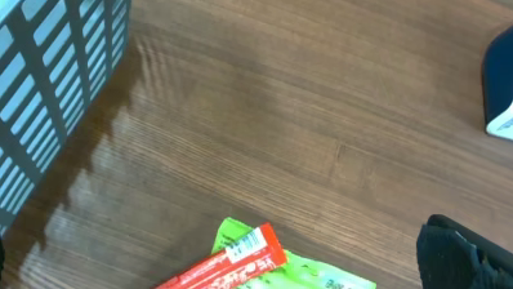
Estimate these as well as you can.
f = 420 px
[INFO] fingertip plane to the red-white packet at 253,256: 17.3 cm.
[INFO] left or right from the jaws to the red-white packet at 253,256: Right.
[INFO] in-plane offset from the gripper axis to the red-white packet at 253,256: Right by 3.3 cm; down by 19.5 cm.
